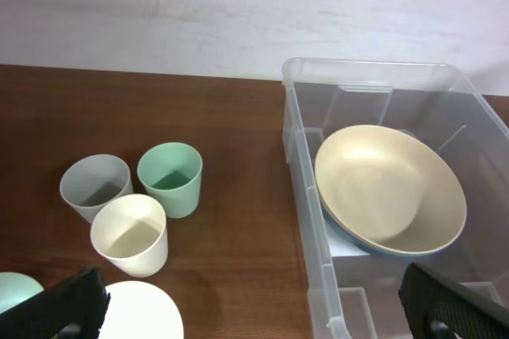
Query: Which sideways direction, left or right, would not bring the gripper nearer to the green cup as the camera sees it?
Result: Right.
Query: Suppose the picture is rotated 360 degrees. Which side of the gripper would the green cup then be on, right or left?
Result: Left.
Query: Should a centred tool travel away from or towards the right side of the frame to grab the white dish at (391, 191)?
Result: Towards.
